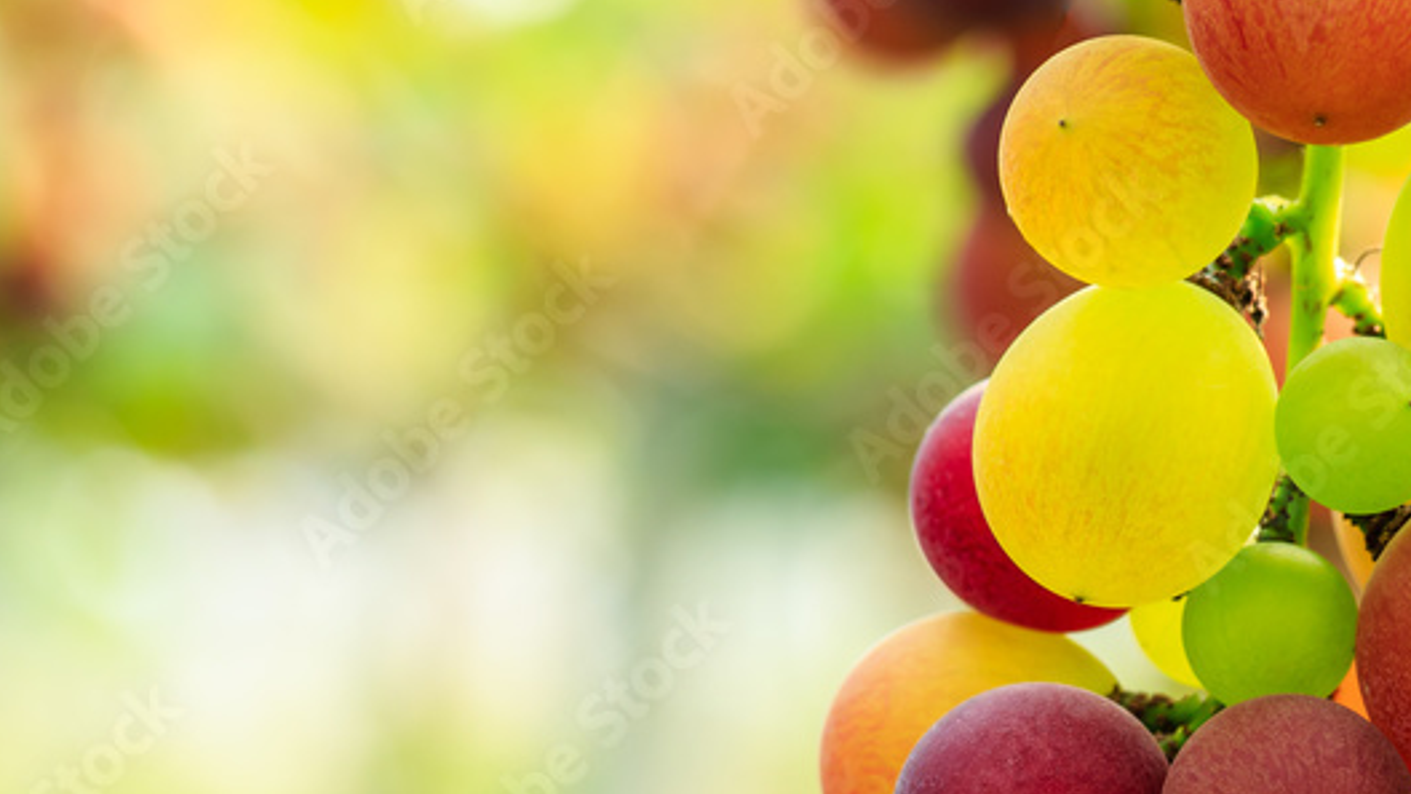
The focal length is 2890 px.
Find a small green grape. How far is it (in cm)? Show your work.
Pixel: (1361, 426)
Opposite edges: (1340, 509), (1382, 340)
Apparent size = √((1382 − 1340)² + (509 − 340)²) = 174 px
Physical size ≈ 1.1 cm
Depth = focal length × physical size / apparent size = 2890 × 1.1 / 174 = 18.3 cm
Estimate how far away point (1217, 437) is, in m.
0.186
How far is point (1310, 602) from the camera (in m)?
0.186
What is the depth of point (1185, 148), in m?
0.183
